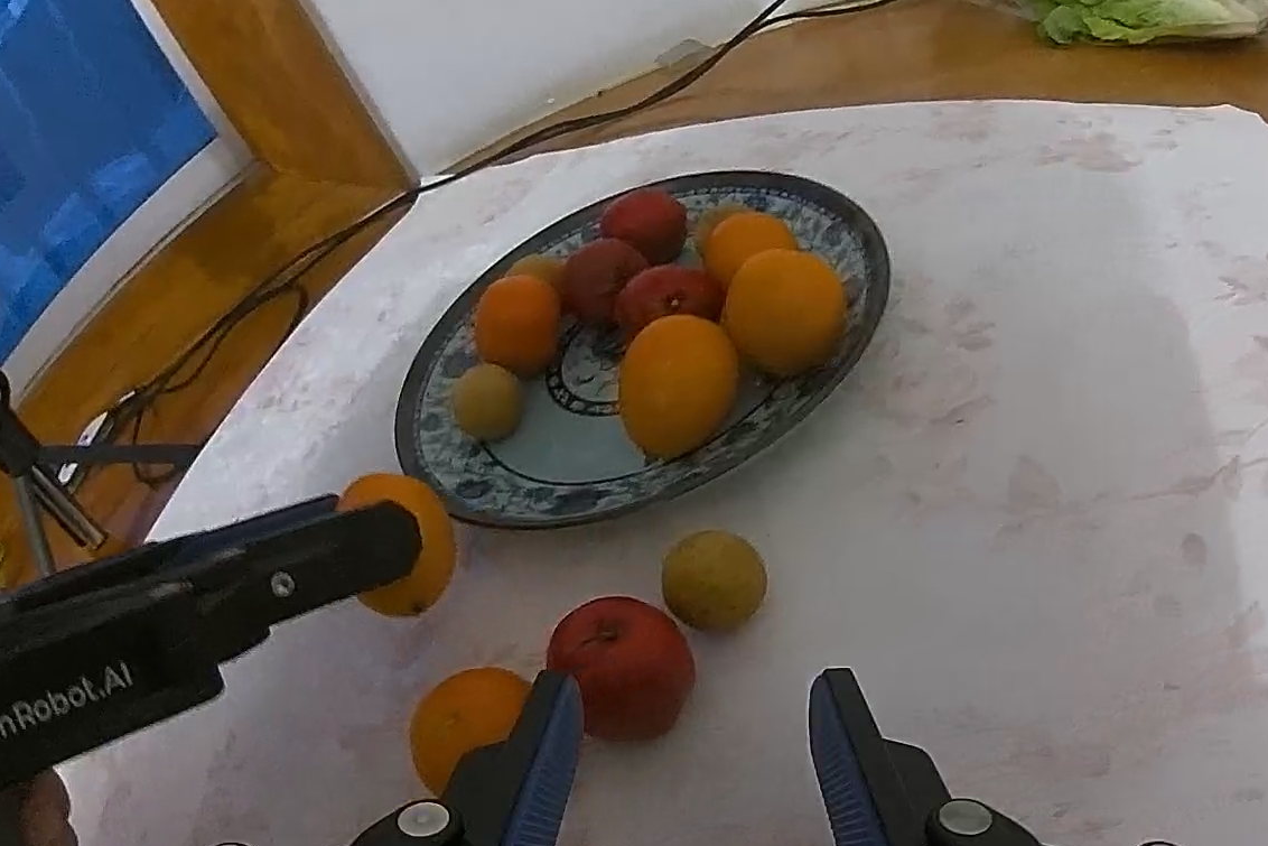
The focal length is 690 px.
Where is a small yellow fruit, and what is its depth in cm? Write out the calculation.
Position in the image: (712, 579)
Endpoints: (662, 580), (766, 580)
Span in pixels = 766 - 662 = 104 px
True span ≈ 2.3 cm
Depth = focal length × true span / span in pixels = 690 × 2.3 / 104 = 15.3 cm
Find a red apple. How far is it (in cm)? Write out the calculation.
Position in the image: (626, 656)
Endpoints: (587, 603), (664, 733)
Span in pixels = √((664 - 587)² + (733 - 603)²) = 151 px
True span ≈ 3.2 cm
Depth = focal length × true span / span in pixels = 690 × 3.2 / 151 = 14.6 cm
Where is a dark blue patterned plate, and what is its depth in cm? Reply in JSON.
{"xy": [570, 468], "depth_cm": 20.5}
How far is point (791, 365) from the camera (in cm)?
18.4
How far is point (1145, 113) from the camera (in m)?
0.235
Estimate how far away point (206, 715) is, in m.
0.202
